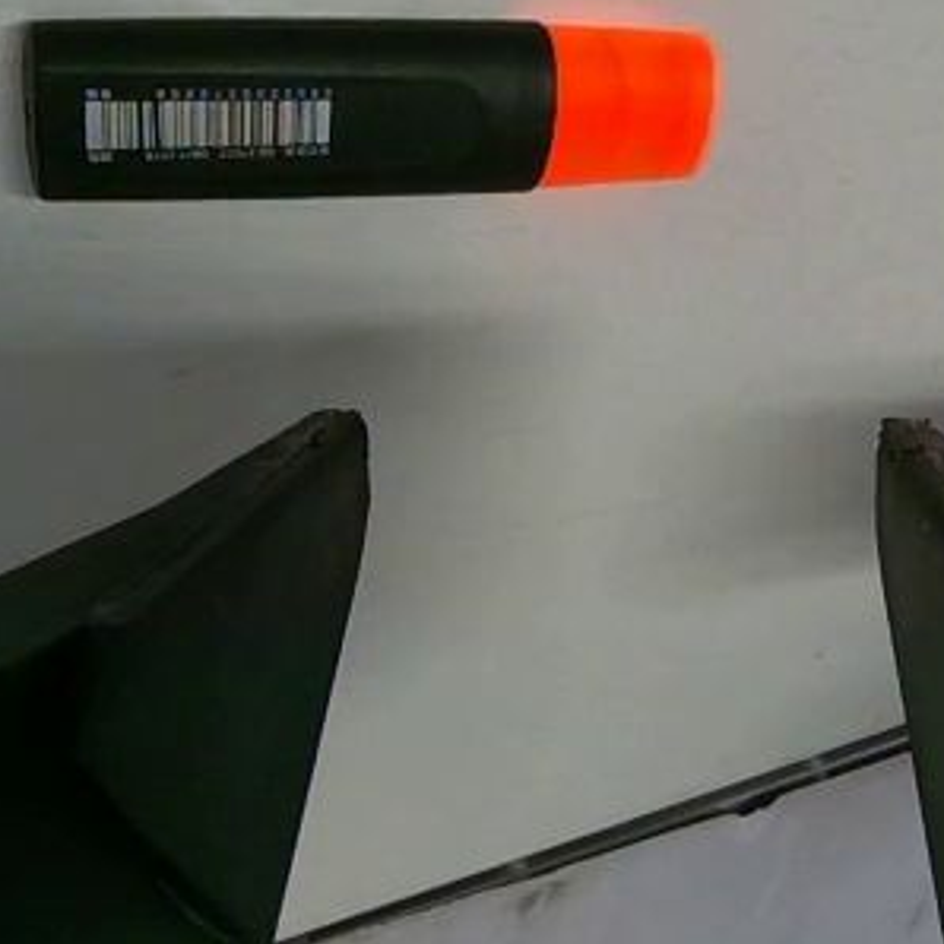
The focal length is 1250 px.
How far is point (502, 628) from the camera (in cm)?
25.4
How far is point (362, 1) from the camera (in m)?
0.19
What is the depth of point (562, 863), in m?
0.29
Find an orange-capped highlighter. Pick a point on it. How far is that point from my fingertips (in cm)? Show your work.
Where the fingertips would meet: pixel (615, 444), depth ≈ 14.9 cm
Orange-capped highlighter: pixel (182, 109), depth ≈ 16.5 cm
Ahead = object depth − fingertip depth = 16.5 − 14.9 = 1.6 cm
Right of the fingertips ≈ -5.8 cm
Down from the fingertips ≈ -4.3 cm
Straight-line distance = √(ahead² + right² + down²) = √(1.6² + (-5.8)² + (-4.3)²) = 7.4 cm
